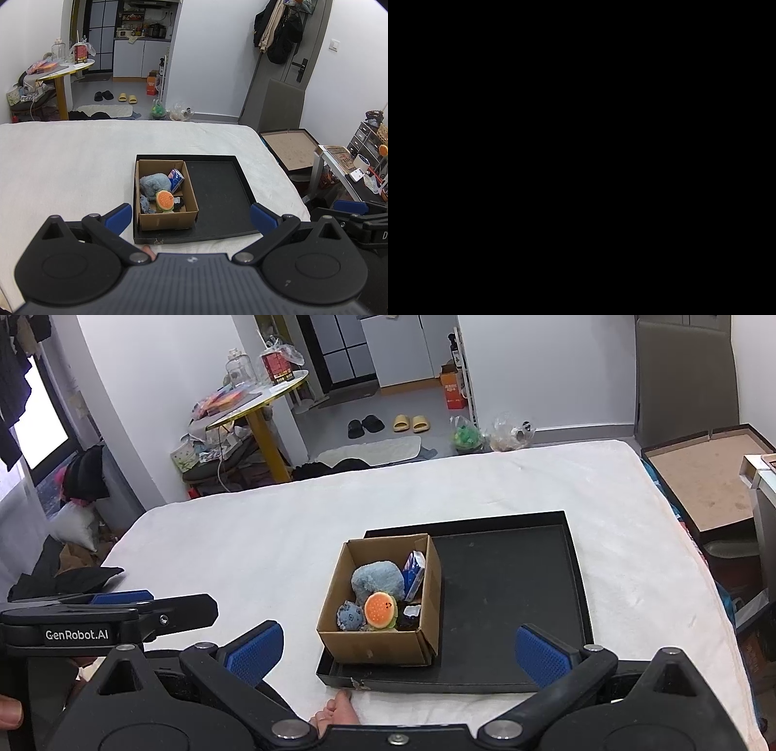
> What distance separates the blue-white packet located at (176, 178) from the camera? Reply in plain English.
Close to 21.9 in.
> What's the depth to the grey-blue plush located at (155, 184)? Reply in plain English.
Roughly 19.8 in.
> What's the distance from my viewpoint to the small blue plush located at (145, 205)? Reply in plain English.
The camera is 19.0 in from the small blue plush located at (145, 205).
